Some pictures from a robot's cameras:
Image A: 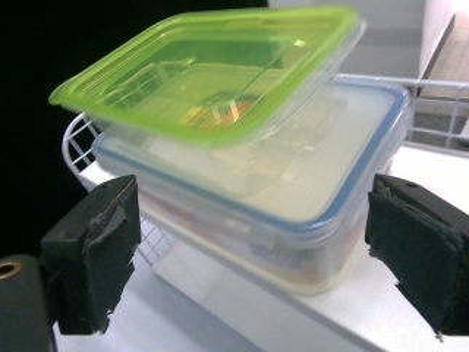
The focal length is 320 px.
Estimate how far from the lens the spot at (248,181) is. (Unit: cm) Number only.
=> 17
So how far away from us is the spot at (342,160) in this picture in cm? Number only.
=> 16
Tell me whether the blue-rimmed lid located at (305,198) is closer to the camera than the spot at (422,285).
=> Nope
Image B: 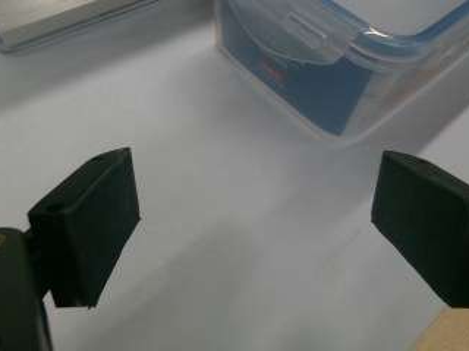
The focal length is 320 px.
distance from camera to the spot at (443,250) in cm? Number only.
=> 8
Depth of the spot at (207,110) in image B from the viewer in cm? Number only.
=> 18
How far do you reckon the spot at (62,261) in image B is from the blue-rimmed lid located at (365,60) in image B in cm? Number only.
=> 12
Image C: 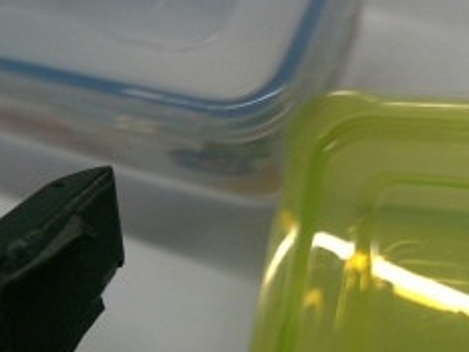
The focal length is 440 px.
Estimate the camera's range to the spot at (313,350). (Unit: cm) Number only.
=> 15
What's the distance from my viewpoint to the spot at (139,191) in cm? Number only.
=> 20
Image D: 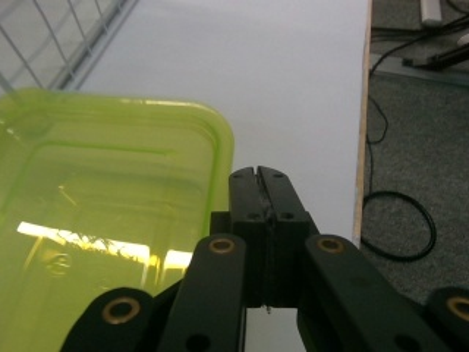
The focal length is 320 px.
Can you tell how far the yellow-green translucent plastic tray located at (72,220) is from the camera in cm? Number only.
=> 17
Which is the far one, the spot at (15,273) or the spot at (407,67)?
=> spot at (407,67)
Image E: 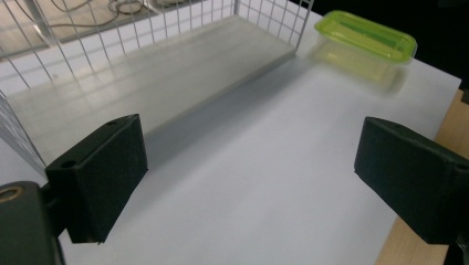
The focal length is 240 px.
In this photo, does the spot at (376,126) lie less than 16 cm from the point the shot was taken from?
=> Yep
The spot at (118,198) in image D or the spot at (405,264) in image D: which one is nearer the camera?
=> spot at (118,198) in image D
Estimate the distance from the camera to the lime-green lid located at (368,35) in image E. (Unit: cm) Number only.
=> 45
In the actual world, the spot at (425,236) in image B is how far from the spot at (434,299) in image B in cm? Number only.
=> 7
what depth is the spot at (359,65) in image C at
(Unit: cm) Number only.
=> 19
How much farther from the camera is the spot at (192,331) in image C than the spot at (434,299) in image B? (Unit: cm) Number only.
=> 3
